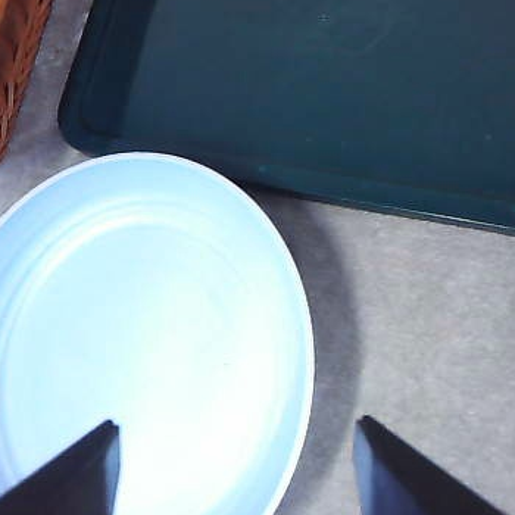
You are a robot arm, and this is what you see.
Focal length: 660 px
[INFO] the plate near 133,296 horizontal offset from tool tip: Left: 5 cm
[INFO] hand lateral shift for the black tray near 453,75: Right: 9 cm
[INFO] gripper-frame vertical shift to the black tray: Up: 5 cm
[INFO] gripper advance to level with the plate near 133,296: 19 cm
[INFO] the black tray depth: 27 cm
